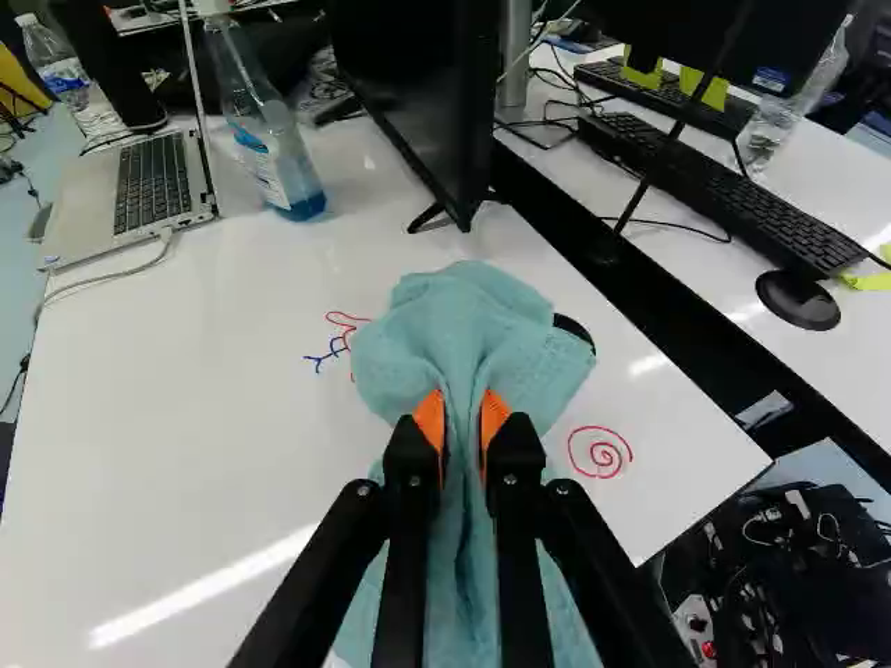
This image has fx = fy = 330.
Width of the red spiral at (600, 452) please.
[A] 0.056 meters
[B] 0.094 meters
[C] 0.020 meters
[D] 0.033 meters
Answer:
A
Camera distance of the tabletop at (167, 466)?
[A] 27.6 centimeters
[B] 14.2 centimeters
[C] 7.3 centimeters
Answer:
A
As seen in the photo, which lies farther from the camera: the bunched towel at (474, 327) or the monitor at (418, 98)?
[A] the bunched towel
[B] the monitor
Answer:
B
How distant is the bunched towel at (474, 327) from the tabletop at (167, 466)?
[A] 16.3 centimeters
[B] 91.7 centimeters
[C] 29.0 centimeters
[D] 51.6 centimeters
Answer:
C
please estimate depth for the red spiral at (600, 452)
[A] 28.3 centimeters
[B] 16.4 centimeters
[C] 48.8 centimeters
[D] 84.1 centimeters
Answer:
A
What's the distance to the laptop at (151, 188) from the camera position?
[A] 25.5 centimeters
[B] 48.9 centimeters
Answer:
B
